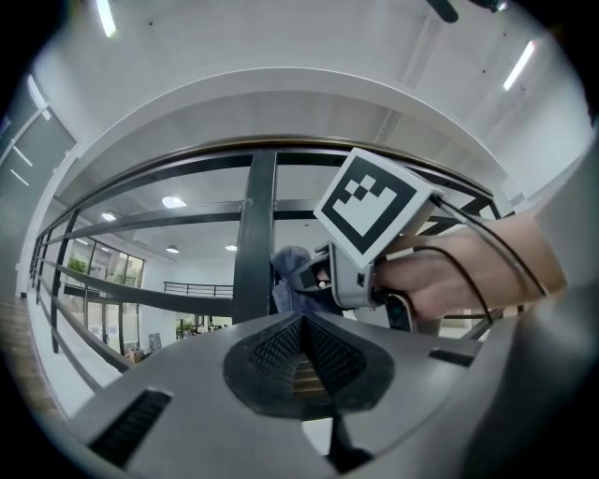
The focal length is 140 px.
straight-line distance the point at column 324, row 151 to the point at column 293, row 147 (feet): 0.3
straight-line distance the point at column 229, row 123 to the wooden handrail at column 281, row 141 (feet): 10.6
straight-line distance the point at column 387, row 137 to the point at column 290, row 223 (feet): 16.2
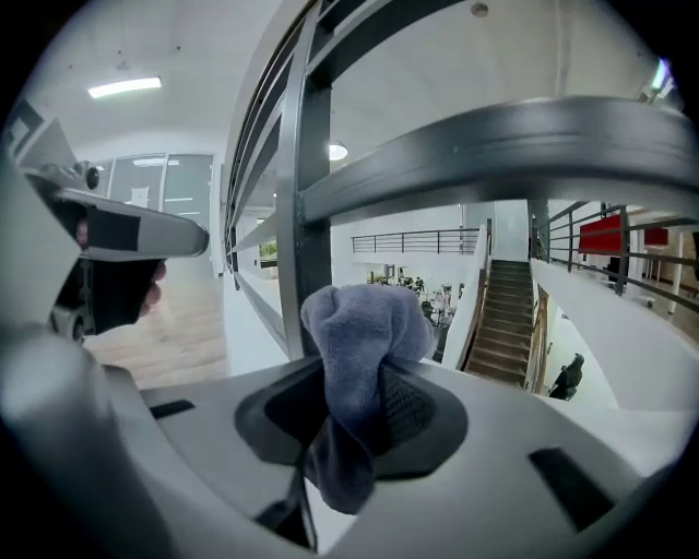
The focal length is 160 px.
straight-line distance the point at column 335, row 133 to the point at column 472, row 368 (feet): 21.2
straight-line distance the point at column 422, row 259 to the point at column 460, row 224 (feet): 6.5
straight-line distance the point at column 397, row 127 to the point at column 351, row 137 (feet): 4.2
